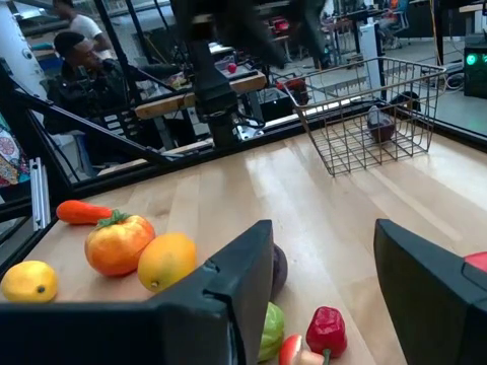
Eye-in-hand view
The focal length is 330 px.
In a per-half count of items, which half's total, right or left, does the yellow lemon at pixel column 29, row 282 not add to?
A: left
B: right
=> B
Going by the picture, should the yellow lemon be shifted left or right to make it more off-centre?
A: right
B: left
=> B
